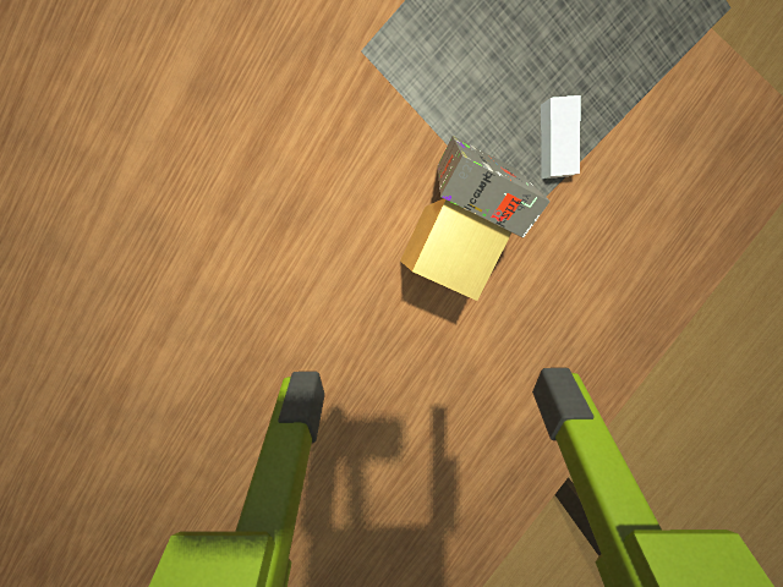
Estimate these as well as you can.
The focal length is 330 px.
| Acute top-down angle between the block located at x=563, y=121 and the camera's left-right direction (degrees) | 84 |
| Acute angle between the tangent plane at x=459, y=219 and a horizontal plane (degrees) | 0 |
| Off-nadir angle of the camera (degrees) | 11 |
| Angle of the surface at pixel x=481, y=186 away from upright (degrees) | 66 |
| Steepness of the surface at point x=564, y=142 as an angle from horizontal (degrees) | 0 |
